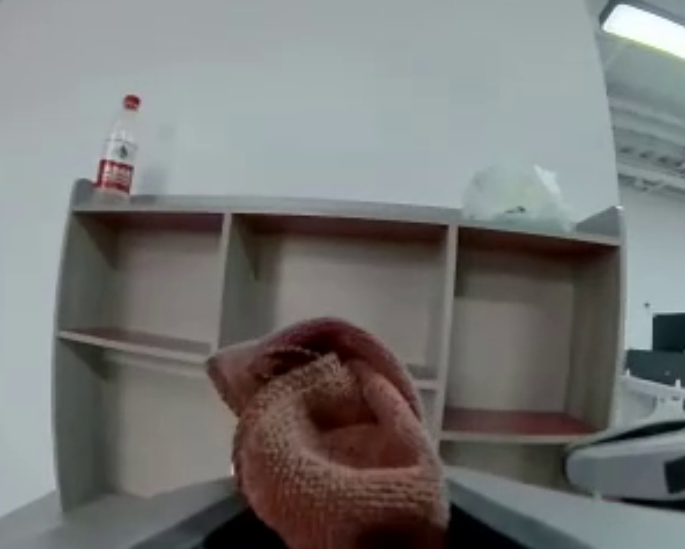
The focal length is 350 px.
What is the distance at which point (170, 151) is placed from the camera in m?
0.636

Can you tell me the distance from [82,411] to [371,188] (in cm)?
67.2

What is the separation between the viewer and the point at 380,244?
0.585 meters

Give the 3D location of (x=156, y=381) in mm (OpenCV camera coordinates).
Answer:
(-355, 200, 600)

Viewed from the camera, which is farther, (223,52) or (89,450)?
(223,52)

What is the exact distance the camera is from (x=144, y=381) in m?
0.602

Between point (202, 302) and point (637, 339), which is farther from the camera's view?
point (637, 339)

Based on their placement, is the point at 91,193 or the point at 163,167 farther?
the point at 163,167

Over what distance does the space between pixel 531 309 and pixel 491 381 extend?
0.139 meters

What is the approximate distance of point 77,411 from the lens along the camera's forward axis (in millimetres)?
526

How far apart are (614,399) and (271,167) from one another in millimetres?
657

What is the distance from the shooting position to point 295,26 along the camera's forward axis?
64.3 centimetres

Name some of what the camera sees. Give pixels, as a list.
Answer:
- bunched cloth [341, 485]

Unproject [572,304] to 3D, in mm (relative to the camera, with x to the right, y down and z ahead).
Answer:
(393, 48, 533)

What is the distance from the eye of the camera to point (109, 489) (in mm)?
568

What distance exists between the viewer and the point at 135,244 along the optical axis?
0.635m

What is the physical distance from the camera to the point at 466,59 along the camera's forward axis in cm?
60.4

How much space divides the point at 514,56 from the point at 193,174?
2.193ft
